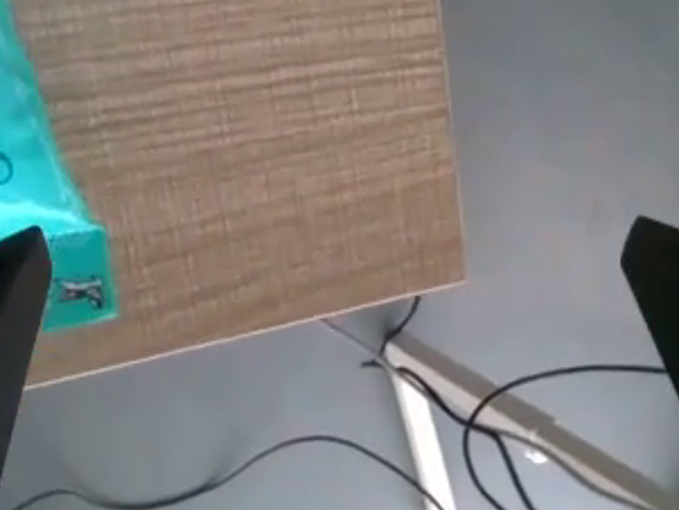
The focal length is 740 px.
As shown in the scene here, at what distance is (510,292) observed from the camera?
1108 millimetres

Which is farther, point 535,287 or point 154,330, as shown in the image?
point 535,287

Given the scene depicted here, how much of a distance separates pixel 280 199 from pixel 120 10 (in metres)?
0.074

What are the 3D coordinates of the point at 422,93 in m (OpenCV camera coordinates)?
(0.027, -0.053, 0.248)

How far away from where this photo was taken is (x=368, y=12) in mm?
240

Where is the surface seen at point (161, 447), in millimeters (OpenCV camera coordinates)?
(-227, 245, 908)

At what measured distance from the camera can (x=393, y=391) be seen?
1.016 metres

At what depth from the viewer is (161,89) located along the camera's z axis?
21.9cm

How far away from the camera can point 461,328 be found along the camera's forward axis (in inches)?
42.68

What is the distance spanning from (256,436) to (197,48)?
2.600ft

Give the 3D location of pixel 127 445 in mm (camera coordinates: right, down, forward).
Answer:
(-267, 239, 893)

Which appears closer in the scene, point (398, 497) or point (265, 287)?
point (265, 287)

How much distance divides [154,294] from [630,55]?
3.545ft

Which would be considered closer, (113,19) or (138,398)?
(113,19)

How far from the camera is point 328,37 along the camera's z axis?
0.772ft

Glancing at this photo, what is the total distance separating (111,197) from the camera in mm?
216

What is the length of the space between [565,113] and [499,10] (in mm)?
180

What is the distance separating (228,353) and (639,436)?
2.342ft

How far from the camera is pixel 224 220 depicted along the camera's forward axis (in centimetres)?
22.8

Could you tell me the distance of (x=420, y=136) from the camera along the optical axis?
0.818 ft

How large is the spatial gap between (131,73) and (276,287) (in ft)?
0.258
